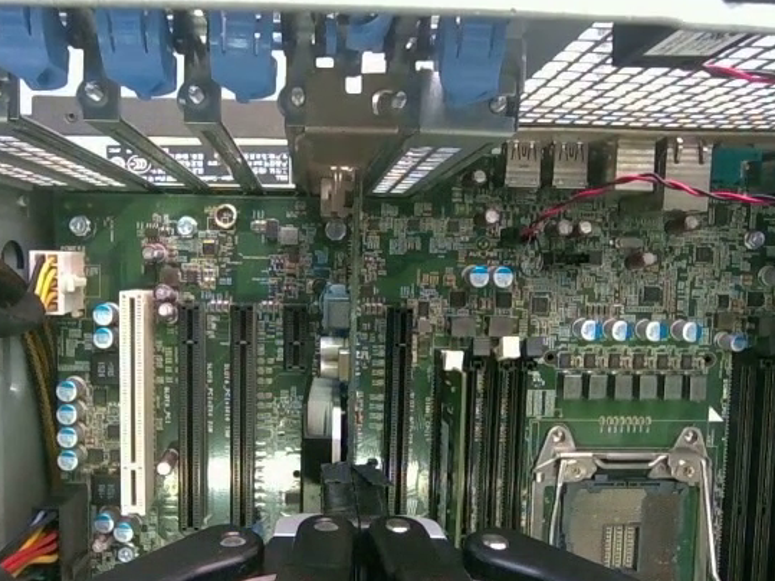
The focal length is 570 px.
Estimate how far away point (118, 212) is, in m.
0.222
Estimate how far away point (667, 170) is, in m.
0.197
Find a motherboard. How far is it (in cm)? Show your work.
Position in the image: (529, 368)
Edges: (59, 343), (744, 382)
Size in the image = √((744 − 59)² + (382 − 343)²) = 686 px
Real size ≈ 27.9 cm
Depth = focal length × real size / size in the image = 570 × 27.9 / 686 = 23.2 cm
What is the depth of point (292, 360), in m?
0.224
